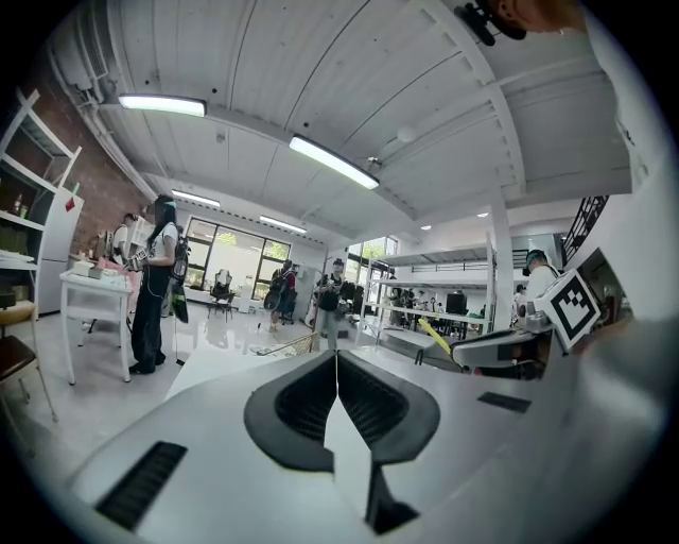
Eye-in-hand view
depth of pixel <251, 301>: 15 feet
range offset pixel <296, 217> behind pixel <463, 197>: 5 feet
pixel <305, 148> depth value: 5 feet
farther from camera (pixel <243, 156> vs pixel <348, 264>): pixel <348, 264>
